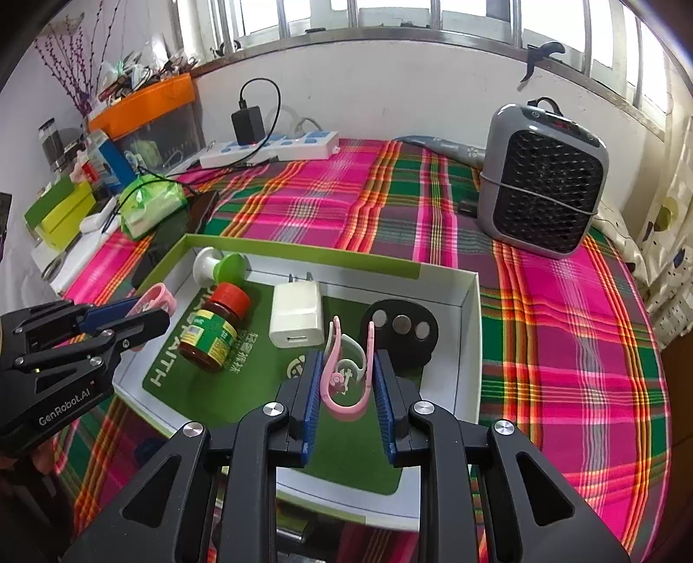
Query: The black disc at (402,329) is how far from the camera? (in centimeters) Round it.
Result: ~14 cm
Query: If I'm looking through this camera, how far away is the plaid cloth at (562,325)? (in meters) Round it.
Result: ~0.16 m
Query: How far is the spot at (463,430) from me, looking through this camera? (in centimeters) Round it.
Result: ~7 cm
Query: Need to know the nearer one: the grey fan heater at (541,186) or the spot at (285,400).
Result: the spot at (285,400)
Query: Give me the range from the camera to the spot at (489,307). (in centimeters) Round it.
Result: ~18 cm
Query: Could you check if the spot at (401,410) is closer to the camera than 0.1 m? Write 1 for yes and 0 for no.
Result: 1
